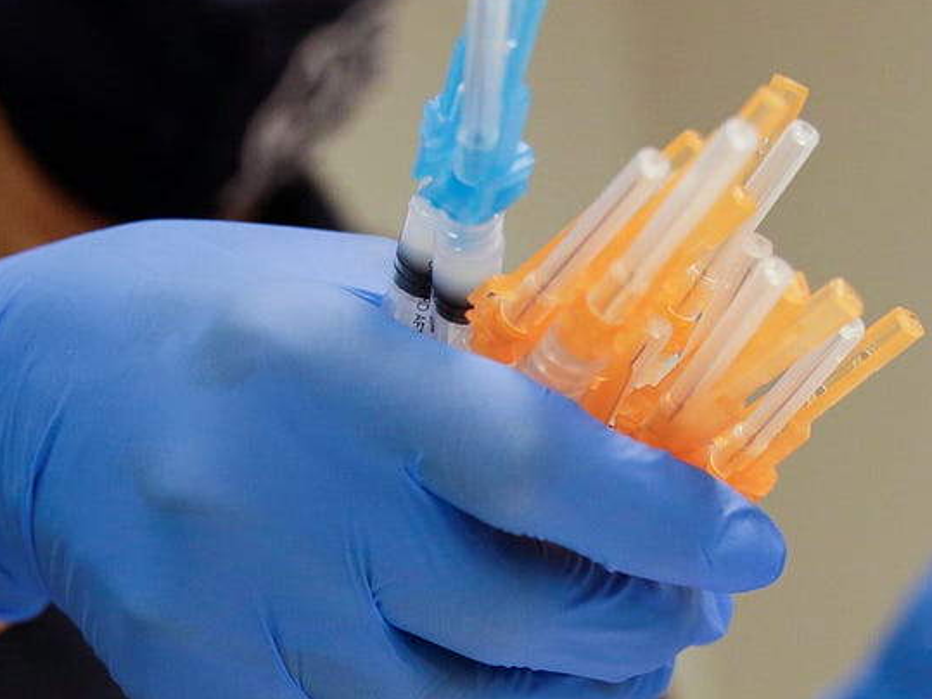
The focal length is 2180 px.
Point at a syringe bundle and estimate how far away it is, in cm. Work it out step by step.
Pixel: (694, 303)
Opposite edges: (478, 303), (920, 326)
Size in pixels = sqrt((920 - 478)**2 + (326 - 303)**2) = 443 px
Actual size ~ 8.5 cm
Distance = focal length * actual size / size in pixels = 2180 * 8.5 / 443 = 41.8 cm
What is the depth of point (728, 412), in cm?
43.8
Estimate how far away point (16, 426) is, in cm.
46.7
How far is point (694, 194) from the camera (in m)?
0.397
